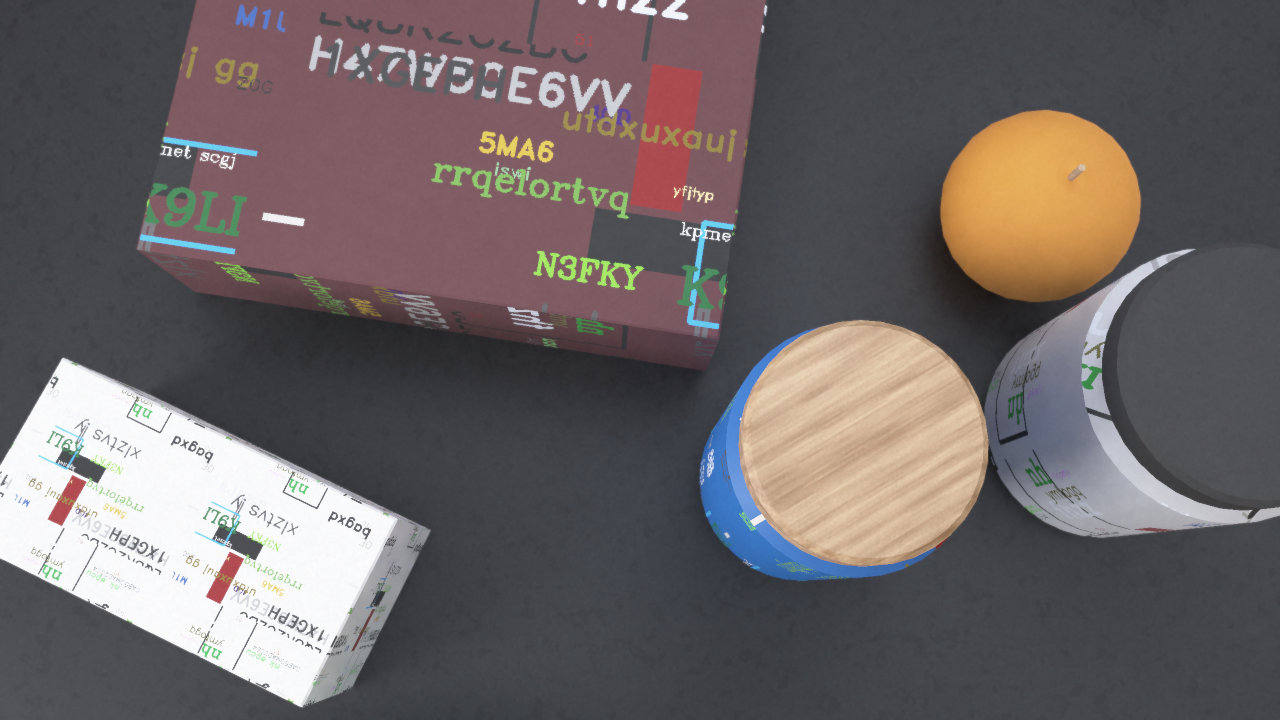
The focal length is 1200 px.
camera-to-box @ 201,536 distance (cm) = 38.2
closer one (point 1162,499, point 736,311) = point 1162,499
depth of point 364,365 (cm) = 46.9
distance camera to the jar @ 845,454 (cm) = 33.3
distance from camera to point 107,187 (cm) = 48.0
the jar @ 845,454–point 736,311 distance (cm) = 15.1
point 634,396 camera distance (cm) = 46.9
